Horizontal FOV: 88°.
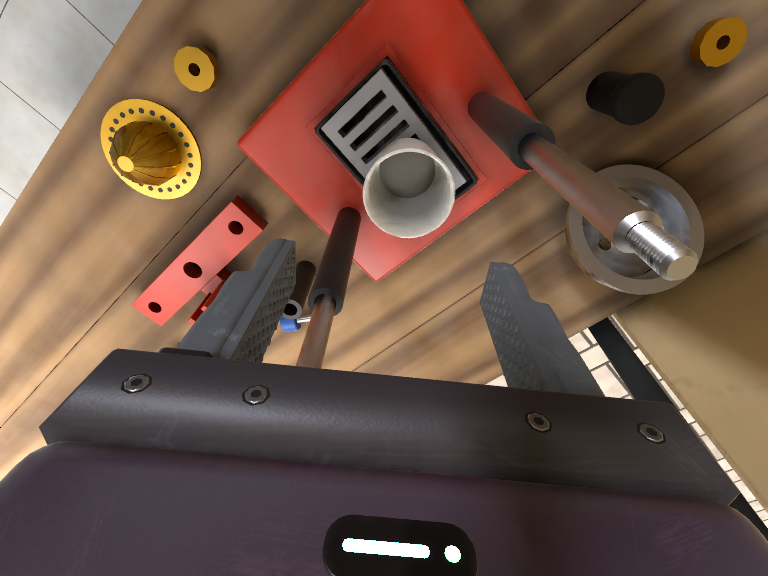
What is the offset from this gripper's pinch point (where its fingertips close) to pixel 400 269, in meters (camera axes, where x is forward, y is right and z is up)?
(0.233, 0.014, 0.012)

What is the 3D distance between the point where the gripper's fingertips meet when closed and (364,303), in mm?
258

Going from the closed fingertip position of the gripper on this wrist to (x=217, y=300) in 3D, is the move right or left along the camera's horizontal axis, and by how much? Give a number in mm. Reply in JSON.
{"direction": "left", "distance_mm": 51}

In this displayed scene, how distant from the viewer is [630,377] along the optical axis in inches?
14.80

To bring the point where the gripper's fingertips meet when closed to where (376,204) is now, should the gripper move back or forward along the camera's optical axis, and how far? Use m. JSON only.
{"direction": "forward", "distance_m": 0.110}

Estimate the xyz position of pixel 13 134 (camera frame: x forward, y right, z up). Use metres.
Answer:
(1.101, -1.027, 0.426)

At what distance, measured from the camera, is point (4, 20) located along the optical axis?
0.96 metres

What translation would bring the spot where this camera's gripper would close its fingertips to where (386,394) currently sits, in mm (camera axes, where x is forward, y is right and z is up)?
(-91, -2, -26)

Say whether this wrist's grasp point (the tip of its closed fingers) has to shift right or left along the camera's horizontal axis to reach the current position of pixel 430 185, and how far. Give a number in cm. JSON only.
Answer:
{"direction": "right", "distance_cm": 3.3}

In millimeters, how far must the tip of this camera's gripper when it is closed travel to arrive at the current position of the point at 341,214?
175

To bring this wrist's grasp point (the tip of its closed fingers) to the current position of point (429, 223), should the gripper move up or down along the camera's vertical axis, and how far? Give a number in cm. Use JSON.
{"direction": "up", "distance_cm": 3.7}

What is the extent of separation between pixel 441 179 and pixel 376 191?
1.82 inches

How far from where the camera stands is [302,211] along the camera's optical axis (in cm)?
36.8

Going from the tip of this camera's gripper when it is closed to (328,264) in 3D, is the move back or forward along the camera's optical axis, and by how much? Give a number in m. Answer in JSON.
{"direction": "forward", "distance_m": 0.088}

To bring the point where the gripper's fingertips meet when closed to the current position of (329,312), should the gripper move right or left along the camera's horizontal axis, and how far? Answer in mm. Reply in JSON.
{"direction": "left", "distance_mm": 33}

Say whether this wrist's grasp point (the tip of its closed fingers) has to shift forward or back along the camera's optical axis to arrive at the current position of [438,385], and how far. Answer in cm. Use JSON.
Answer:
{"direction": "back", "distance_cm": 8.7}

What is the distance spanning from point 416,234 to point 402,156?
6.8 centimetres

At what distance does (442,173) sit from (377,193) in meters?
0.05

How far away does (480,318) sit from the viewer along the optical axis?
16.75 inches

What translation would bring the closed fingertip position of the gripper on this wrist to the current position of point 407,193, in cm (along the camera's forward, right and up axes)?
(14.3, 1.5, 6.6)
